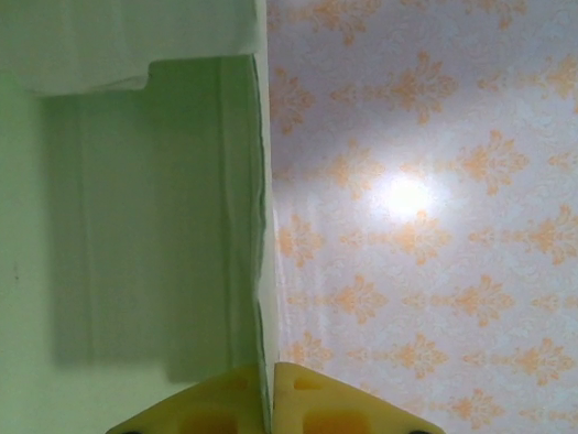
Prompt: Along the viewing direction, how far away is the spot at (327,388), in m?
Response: Estimated at 0.080 meters.

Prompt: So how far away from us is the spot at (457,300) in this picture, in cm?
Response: Looks like 44.7 centimeters.

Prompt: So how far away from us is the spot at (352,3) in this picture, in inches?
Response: Roughly 14.3 inches from the viewpoint.

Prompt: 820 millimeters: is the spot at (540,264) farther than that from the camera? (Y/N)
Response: N

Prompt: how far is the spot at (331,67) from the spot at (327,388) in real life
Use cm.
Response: Approximately 34.8 centimeters.

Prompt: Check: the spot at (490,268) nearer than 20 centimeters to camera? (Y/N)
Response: N

